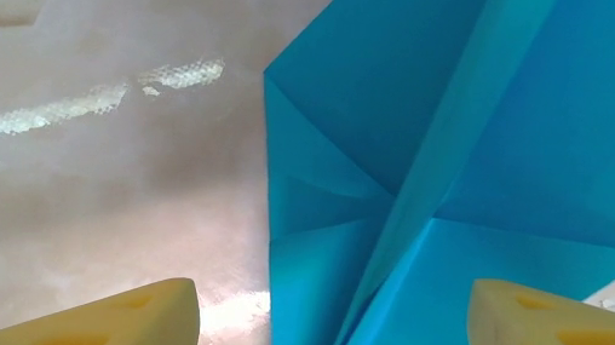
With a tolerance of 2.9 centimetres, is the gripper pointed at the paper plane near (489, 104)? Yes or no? No
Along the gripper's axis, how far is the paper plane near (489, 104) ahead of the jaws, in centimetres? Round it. Approximately 5 centimetres
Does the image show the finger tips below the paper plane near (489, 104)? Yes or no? Yes
